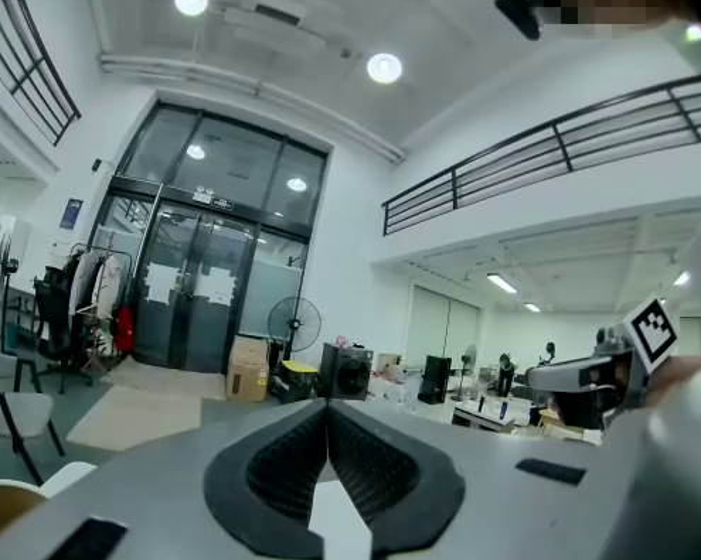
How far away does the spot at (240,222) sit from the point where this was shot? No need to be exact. Around 10 feet.
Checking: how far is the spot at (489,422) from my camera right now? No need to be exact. Around 5 feet.
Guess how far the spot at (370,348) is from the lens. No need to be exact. Around 13 feet.
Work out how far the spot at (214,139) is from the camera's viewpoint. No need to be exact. Around 10 feet.
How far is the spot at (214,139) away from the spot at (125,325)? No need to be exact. Around 11 feet.
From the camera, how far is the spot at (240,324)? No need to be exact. Around 10 feet.
